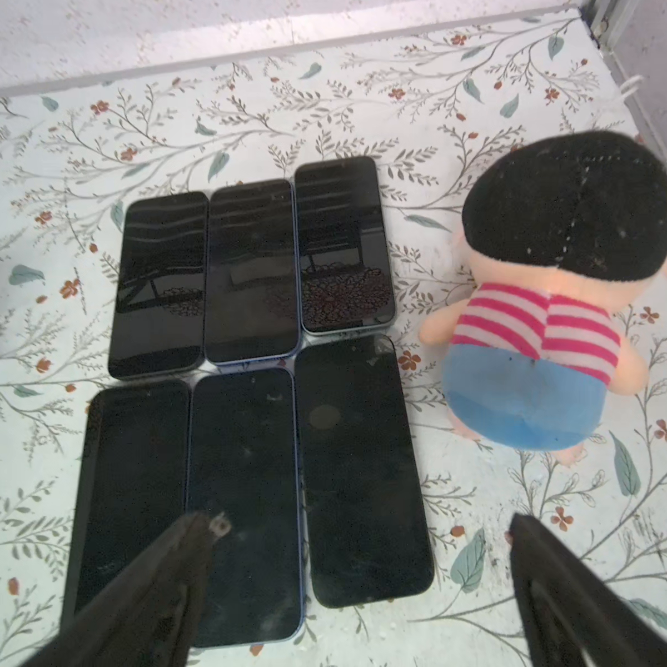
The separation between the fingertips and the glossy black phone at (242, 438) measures 17 centimeters.
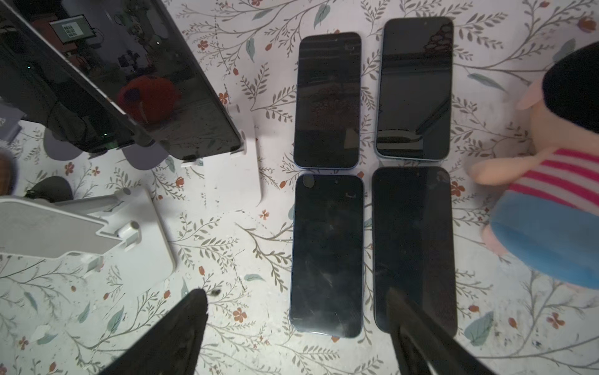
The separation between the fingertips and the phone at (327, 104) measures 19 centimeters.
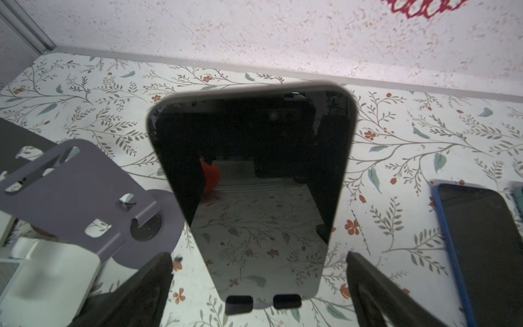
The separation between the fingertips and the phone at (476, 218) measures 26 centimeters.
